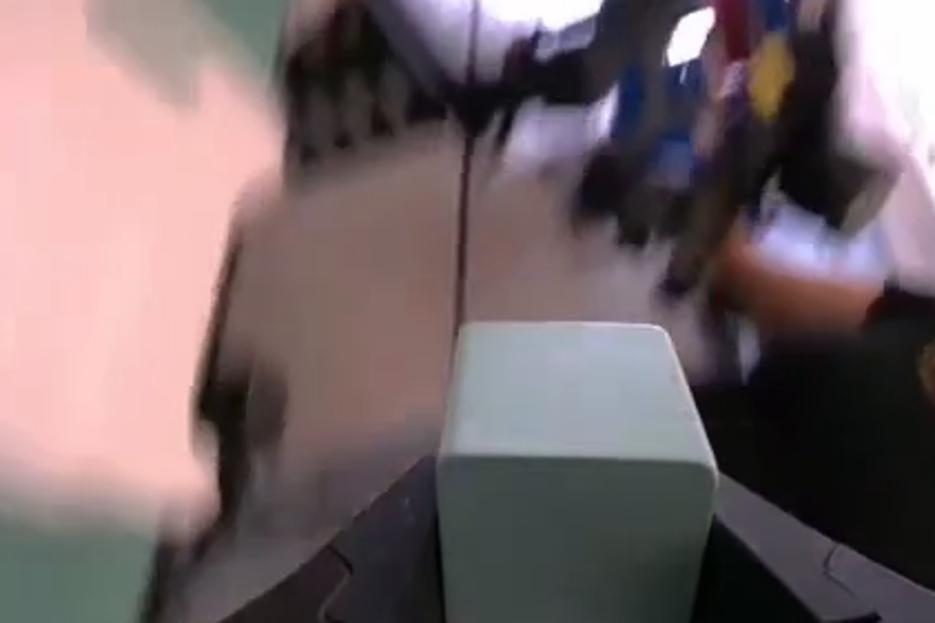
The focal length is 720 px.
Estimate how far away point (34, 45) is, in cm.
30.3
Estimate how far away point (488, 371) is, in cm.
9.7
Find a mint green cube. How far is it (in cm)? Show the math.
Position in the image: (570, 482)
Endpoints: (436, 480), (713, 488)
Apparent size = sqrt((713 - 436)^2 + (488 - 480)^2) = 277 px
Physical size ≈ 3.1 cm
Distance = focal length * physical size / apparent size = 720 * 3.1 / 277 = 8.1 cm
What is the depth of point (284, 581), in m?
0.066
